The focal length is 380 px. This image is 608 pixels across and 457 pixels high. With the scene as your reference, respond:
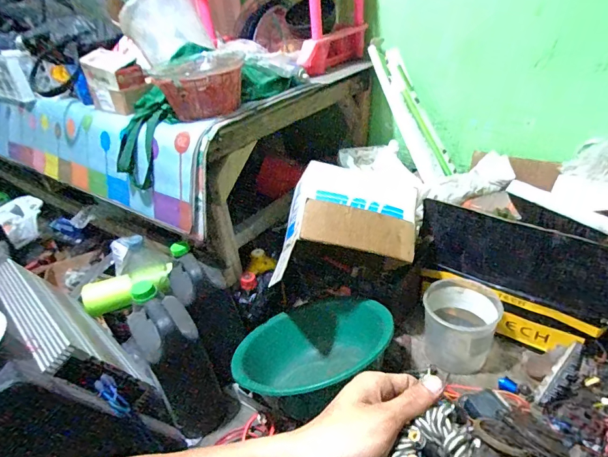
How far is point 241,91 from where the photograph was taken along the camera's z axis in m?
0.878

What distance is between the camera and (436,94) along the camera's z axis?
1183mm

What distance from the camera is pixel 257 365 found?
3.043 ft

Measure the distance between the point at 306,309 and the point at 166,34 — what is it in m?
0.831

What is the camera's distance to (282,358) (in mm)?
955

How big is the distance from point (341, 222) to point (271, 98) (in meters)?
0.343

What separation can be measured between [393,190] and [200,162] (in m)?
0.455

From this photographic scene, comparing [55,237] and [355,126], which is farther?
[55,237]

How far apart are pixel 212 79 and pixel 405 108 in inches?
23.75

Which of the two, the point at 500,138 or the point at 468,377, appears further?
the point at 500,138

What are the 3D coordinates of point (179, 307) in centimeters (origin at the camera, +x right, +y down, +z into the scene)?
(-26.3, 16.5, 80.4)

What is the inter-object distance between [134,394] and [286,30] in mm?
1001

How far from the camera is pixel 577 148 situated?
1008mm

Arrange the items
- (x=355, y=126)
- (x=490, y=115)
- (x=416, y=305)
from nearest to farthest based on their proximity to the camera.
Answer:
(x=416, y=305), (x=490, y=115), (x=355, y=126)

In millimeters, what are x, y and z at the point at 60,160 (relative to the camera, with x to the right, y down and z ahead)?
(-722, -201, 1136)

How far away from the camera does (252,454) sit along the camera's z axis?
0.263 meters

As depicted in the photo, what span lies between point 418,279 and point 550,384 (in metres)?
0.358

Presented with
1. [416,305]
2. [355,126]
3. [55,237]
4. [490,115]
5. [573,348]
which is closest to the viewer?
[573,348]

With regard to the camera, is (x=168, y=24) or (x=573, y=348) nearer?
(x=573, y=348)

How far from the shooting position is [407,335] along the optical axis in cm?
102.6

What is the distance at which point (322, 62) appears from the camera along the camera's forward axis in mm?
1075

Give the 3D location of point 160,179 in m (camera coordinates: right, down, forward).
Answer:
(-0.326, -0.111, 0.871)

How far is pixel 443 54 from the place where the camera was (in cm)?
112.2
